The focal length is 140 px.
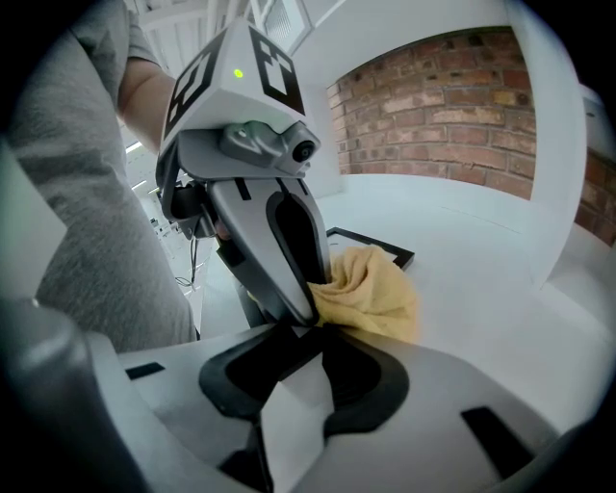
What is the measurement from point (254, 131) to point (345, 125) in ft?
2.400

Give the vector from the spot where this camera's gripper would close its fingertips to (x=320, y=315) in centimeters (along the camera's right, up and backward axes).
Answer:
(1.7, 0.2, -0.5)

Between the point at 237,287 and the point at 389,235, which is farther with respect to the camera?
the point at 389,235

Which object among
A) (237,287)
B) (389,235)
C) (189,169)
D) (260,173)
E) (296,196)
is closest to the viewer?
(189,169)

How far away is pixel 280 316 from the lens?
108 millimetres

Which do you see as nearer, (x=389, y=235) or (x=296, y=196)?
(x=296, y=196)

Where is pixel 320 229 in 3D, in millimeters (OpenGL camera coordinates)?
(13, 20, -135)

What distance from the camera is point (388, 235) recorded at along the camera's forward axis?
0.246 metres

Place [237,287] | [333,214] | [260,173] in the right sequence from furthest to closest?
[333,214]
[237,287]
[260,173]

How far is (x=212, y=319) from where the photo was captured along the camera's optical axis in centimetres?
15.3

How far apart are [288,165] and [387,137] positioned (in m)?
0.579

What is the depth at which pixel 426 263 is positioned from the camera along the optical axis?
16.7cm

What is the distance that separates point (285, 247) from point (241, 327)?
0.354 feet

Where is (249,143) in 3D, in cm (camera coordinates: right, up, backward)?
(-3.8, 7.1, -8.0)

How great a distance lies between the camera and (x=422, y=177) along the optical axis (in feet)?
1.125

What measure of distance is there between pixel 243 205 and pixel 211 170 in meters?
0.029

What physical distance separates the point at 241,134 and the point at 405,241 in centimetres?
26.3

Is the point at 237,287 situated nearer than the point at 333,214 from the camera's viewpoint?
Yes

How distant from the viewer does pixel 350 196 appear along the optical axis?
0.549 m

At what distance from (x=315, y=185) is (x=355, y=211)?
30.2cm

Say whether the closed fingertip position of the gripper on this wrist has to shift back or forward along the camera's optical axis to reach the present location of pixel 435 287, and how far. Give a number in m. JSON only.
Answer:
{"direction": "forward", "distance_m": 0.027}

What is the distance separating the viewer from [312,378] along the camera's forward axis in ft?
0.299

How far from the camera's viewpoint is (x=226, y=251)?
9.7 cm

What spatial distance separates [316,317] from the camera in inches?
4.36

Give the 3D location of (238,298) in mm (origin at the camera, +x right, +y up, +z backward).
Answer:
(-92, -63, -178)

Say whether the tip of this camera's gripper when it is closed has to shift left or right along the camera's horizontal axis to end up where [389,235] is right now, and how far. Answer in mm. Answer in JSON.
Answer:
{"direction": "right", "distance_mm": 156}

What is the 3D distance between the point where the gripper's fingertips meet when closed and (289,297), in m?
0.022
